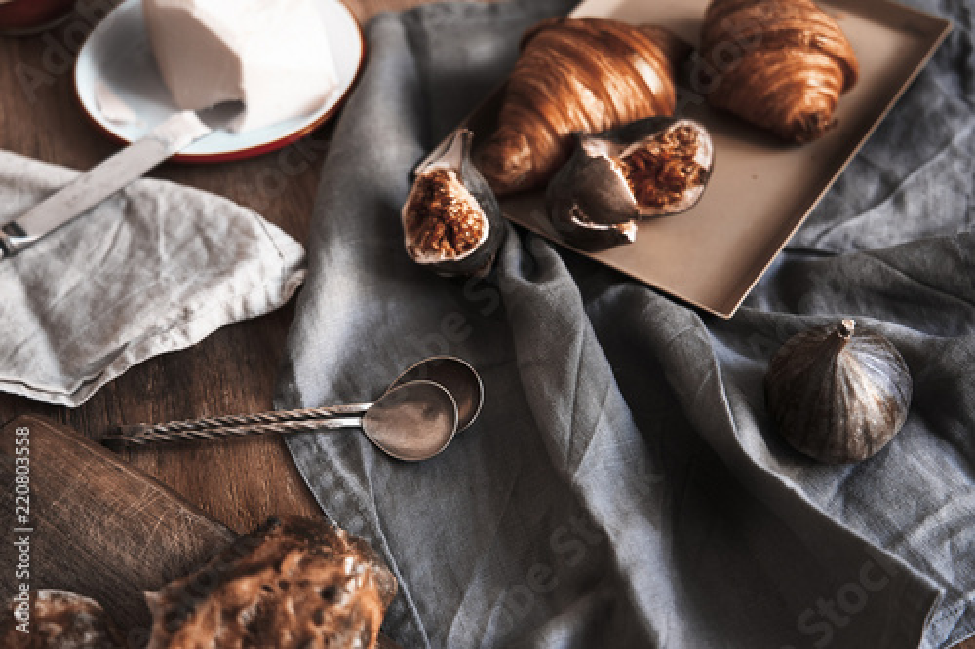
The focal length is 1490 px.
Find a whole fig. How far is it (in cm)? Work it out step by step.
Location: (837, 392)
Endpoints: (765, 384), (909, 400)
Apparent size = √((909 − 765)² + (400 − 384)²) = 145 px
Physical size ≈ 4.9 cm
Distance = focal length × physical size ÷ apparent size = 1490 × 4.9 ÷ 145 = 50.4 cm
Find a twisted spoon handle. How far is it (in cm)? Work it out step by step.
Location: (240, 425)
Endpoints: (104, 437), (367, 408)
Apparent size = √((367 − 104)² + (437 − 408)²) = 265 px
Physical size ≈ 9.4 cm
Distance = focal length × physical size ÷ apparent size = 1490 × 9.4 ÷ 265 = 52.9 cm
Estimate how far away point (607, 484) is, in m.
0.51
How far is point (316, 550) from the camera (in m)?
0.47
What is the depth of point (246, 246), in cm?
56.3
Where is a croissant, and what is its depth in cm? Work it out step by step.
Location: (576, 94)
Endpoints: (478, 164), (665, 30)
Apparent size = √((665 − 478)² + (164 − 30)²) = 230 px
Physical size ≈ 9.1 cm
Distance = focal length × physical size ÷ apparent size = 1490 × 9.1 ÷ 230 = 59.0 cm
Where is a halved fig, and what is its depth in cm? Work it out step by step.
Location: (628, 180)
Endpoints: (552, 221), (708, 137)
Apparent size = √((708 − 552)² + (221 − 137)²) = 177 px
Physical size ≈ 6.8 cm
Distance = focal length × physical size ÷ apparent size = 1490 × 6.8 ÷ 177 = 57.2 cm
